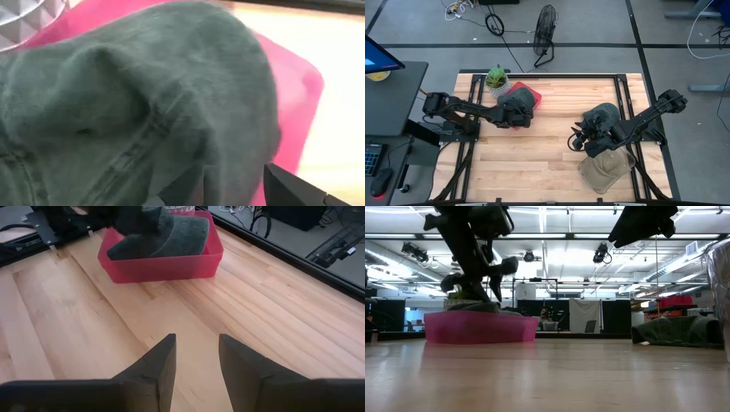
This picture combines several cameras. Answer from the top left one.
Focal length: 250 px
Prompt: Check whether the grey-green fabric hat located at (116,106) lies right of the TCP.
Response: no

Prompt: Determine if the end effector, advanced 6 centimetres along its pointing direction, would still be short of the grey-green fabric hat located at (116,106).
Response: no

